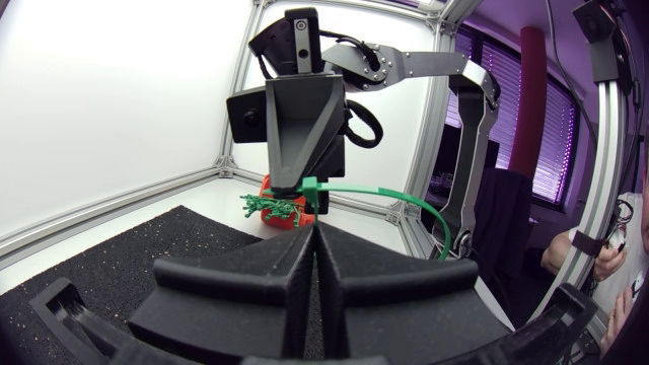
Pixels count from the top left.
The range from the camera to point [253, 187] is 32.6 in.
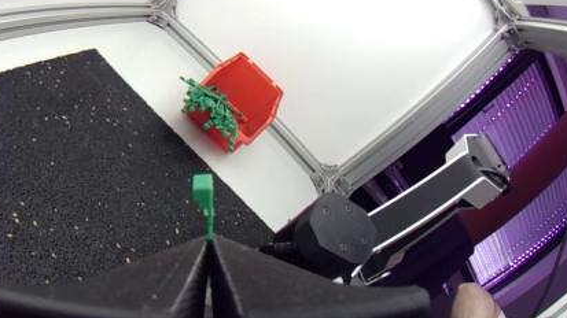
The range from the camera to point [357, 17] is 29.5 in.
